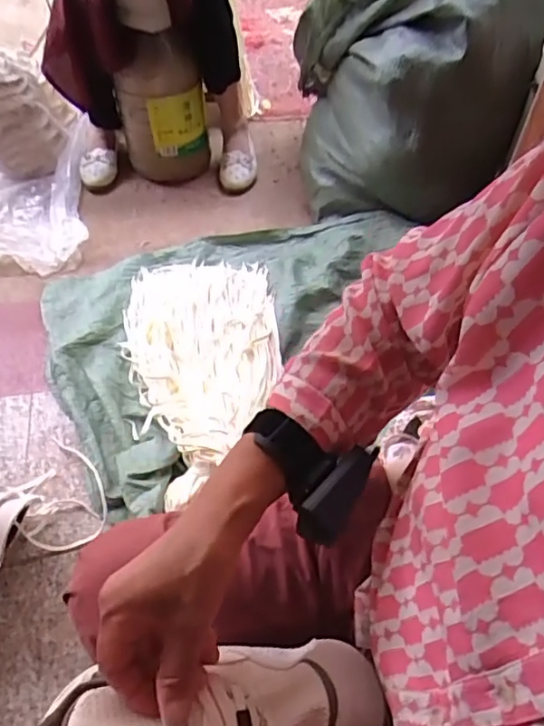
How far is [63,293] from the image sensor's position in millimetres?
1188

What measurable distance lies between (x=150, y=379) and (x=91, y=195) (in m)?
0.745

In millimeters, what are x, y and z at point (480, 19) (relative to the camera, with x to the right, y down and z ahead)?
(354, -580, 1005)

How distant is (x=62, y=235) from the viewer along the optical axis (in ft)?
4.382

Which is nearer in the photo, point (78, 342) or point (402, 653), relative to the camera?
point (402, 653)

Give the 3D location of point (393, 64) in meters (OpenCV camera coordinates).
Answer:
(0.223, -0.541, 1.083)

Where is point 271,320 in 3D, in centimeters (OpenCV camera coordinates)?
(-0.1, -7.8, 108.5)

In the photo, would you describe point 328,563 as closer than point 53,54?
Yes

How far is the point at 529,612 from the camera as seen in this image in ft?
0.814

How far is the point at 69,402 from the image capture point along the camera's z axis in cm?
101.6

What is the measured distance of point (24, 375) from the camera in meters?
1.081

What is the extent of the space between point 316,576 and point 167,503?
1.481 feet

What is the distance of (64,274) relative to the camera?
128.9 centimetres

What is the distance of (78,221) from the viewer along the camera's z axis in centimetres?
137.1

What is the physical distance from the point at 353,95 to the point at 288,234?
0.310 metres

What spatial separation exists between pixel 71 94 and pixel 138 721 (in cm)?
144.4

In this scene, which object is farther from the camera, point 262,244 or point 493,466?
point 262,244

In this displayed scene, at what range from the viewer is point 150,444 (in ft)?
3.049

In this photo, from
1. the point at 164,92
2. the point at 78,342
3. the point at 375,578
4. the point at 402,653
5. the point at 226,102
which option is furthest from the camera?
the point at 226,102

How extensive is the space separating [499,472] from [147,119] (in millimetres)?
1390

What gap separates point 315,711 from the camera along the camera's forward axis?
36.4 centimetres

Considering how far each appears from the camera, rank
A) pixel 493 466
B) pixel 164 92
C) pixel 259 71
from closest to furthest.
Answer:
pixel 493 466 → pixel 164 92 → pixel 259 71

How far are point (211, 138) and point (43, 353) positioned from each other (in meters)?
0.868
